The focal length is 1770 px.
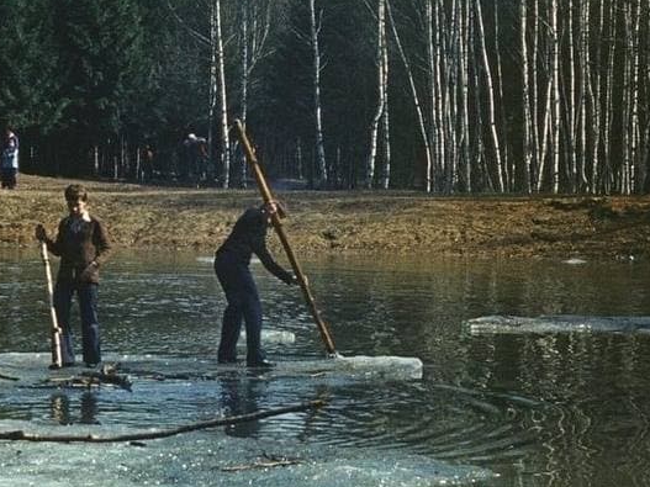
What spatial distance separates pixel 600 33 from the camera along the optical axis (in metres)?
48.9

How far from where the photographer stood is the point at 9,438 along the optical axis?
12.2m

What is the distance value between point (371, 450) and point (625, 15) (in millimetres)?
36079

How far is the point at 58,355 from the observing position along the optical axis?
16.5 metres

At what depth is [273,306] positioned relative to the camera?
26.3 m

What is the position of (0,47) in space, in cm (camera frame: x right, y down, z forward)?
(-1184, -718, 6441)

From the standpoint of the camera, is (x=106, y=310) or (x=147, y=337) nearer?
(x=147, y=337)

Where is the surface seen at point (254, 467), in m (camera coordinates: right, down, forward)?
(-0.45, 1.45, 11.44)

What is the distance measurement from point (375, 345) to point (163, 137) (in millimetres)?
56239

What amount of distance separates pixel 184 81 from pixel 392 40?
920cm

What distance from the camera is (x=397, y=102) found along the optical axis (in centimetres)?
7832

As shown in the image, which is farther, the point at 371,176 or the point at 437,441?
the point at 371,176

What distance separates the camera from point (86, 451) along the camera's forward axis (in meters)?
12.1

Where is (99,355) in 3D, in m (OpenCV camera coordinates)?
(-2.18, 1.08, 17.00)

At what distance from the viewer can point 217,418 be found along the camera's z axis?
45.4ft

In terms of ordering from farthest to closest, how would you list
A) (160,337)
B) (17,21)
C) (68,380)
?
1. (17,21)
2. (160,337)
3. (68,380)

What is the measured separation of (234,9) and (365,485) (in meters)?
63.5

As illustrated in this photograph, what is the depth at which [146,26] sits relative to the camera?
257ft

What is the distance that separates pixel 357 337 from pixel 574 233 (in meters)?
17.7

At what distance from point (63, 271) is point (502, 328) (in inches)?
256

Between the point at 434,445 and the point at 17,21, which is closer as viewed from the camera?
the point at 434,445

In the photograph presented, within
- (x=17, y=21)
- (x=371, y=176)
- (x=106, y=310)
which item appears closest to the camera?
(x=106, y=310)

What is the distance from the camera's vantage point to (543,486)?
1142cm
